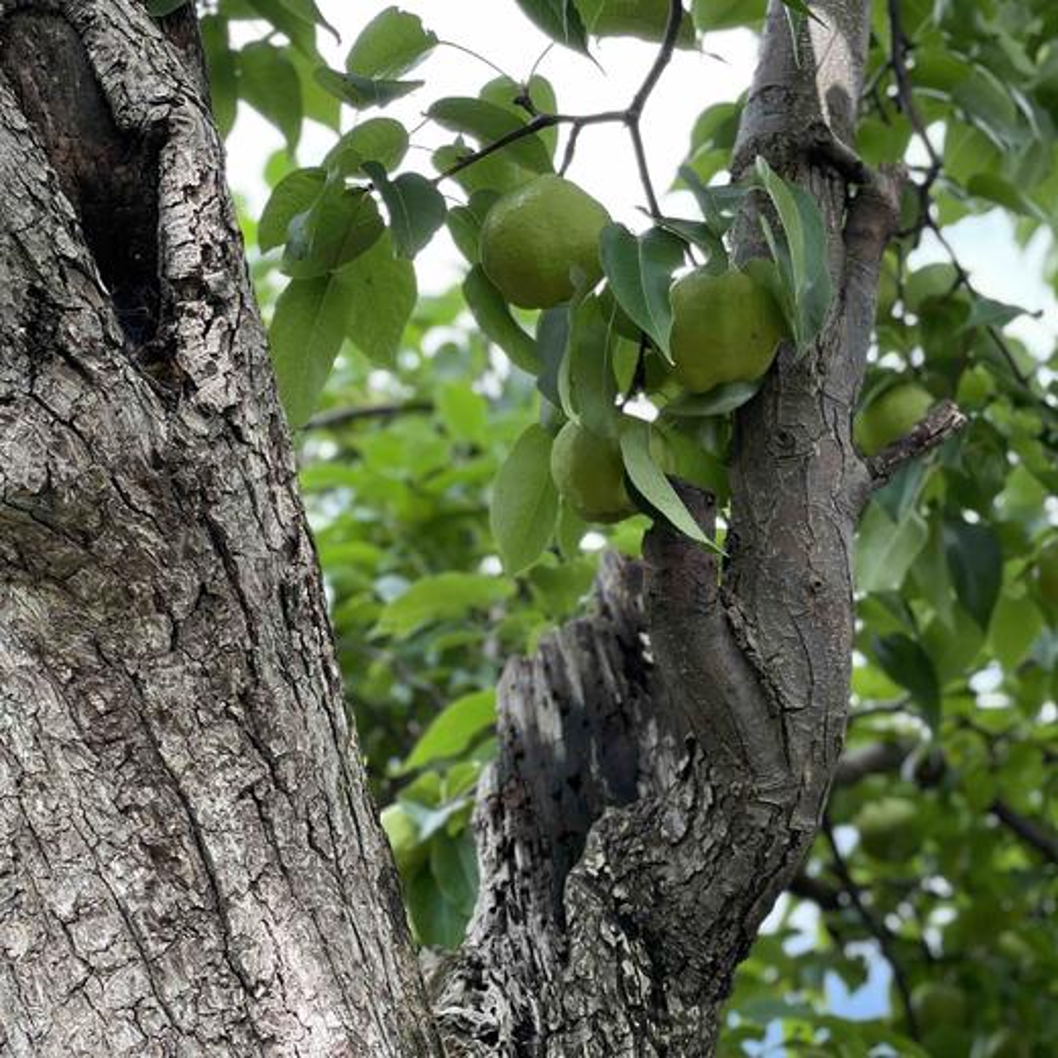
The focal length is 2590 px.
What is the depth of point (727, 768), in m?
1.172
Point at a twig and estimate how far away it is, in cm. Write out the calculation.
Pixel: (873, 928)
Edge pixels: (823, 820), (918, 1038)
Span in the image = sqrt((918 - 823)^2 + (1038 - 820)^2) = 238 px
Actual span: about 20.4 cm
Distance from the camera = focal length * actual span / span in the image = 2590 * 20.4 / 238 = 222.0 cm
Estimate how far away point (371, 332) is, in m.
1.321
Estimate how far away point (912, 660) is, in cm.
169.6
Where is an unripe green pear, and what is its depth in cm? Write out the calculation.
Pixel: (542, 243)
Edge pixels: (505, 296), (578, 188)
Span in the image = sqrt((578 - 505)^2 + (296 - 188)^2) = 130 px
Actual span: about 6.0 cm
Distance from the camera = focal length * actual span / span in the image = 2590 * 6.0 / 130 = 119.5 cm
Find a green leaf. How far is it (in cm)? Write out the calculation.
Pixel: (800, 255)
Edge pixels: (763, 159), (814, 336)
Span in the image = sqrt((814 - 763)^2 + (336 - 159)^2) = 184 px
Actual span: about 8.2 cm
Distance from the camera = focal length * actual span / span in the image = 2590 * 8.2 / 184 = 115.4 cm
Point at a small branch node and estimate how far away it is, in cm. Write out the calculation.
Pixel: (916, 442)
Edge pixels: (871, 477), (959, 409)
Span in the image = sqrt((959 - 871)^2 + (477 - 409)^2) = 111 px
Actual span: about 5.2 cm
Distance from the camera = focal length * actual span / span in the image = 2590 * 5.2 / 111 = 121.3 cm
